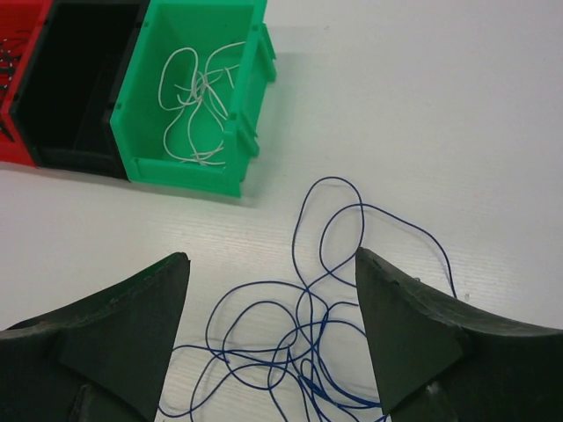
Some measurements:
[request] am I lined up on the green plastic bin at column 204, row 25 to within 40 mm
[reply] No
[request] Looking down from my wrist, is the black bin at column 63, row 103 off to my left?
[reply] Yes
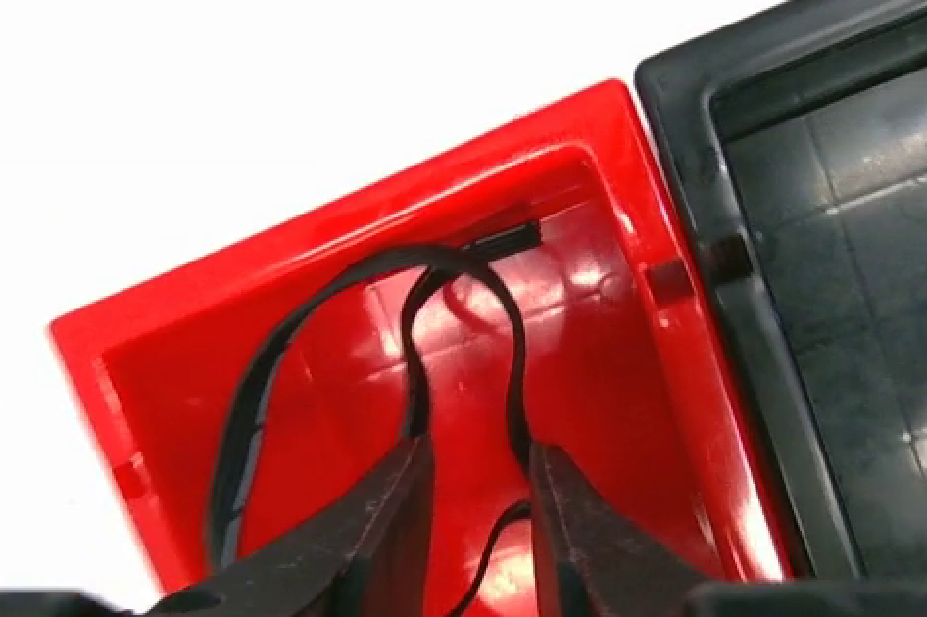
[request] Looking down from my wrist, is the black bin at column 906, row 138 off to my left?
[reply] No
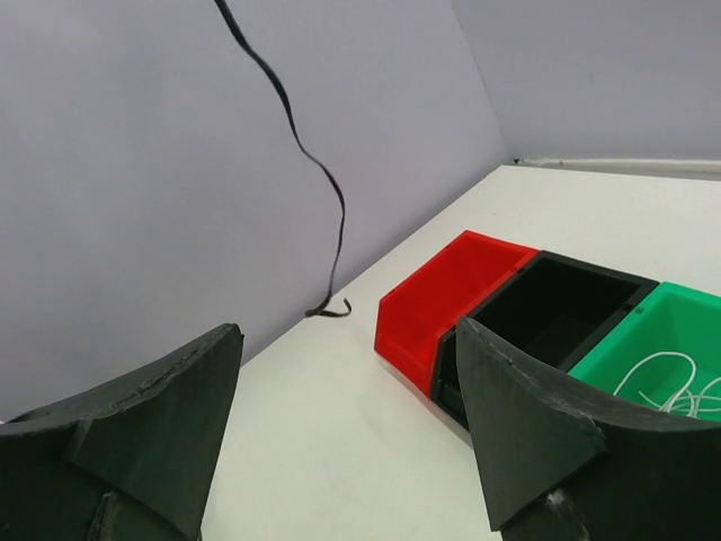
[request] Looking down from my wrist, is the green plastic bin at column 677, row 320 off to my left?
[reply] No
